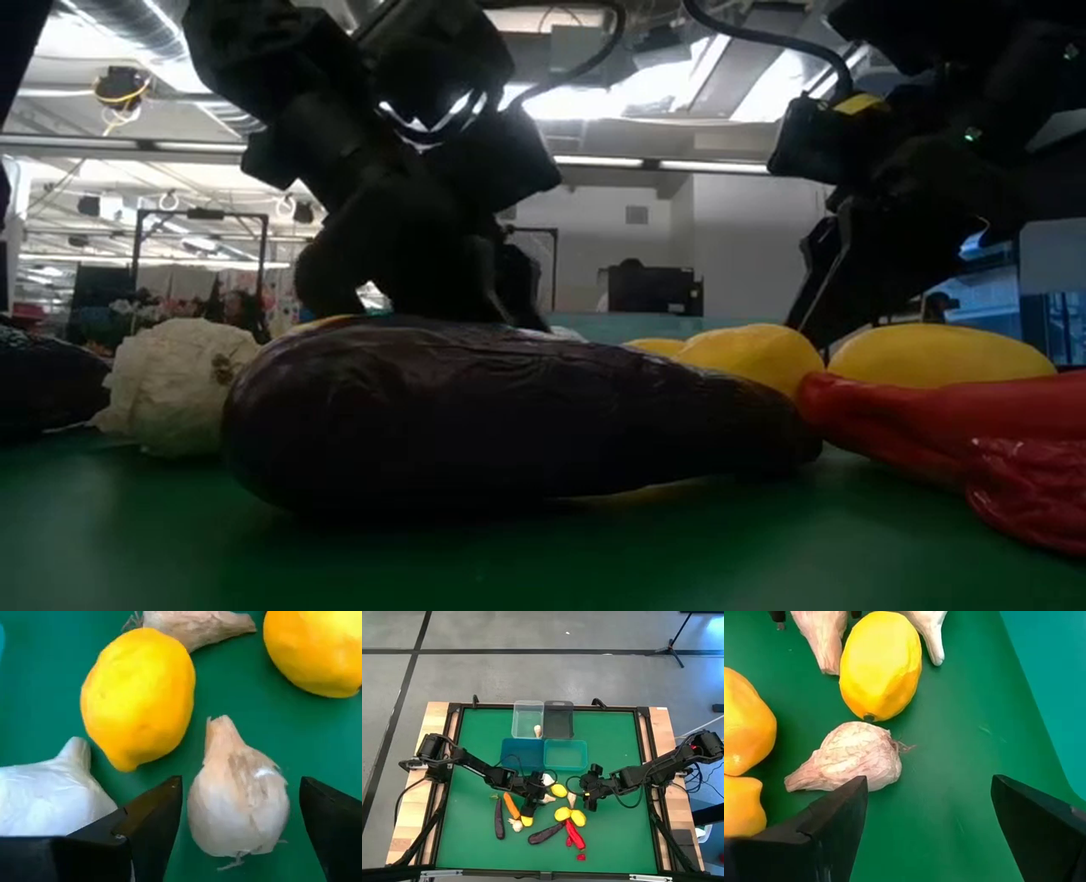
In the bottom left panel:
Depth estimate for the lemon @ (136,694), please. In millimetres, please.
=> 95 millimetres.
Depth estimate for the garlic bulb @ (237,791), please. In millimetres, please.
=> 91 millimetres.
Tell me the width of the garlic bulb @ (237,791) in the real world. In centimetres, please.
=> 3.7 centimetres.
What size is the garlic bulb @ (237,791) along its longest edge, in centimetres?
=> 5.8 centimetres.
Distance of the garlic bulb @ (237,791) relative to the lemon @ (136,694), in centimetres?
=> 5.1 centimetres.
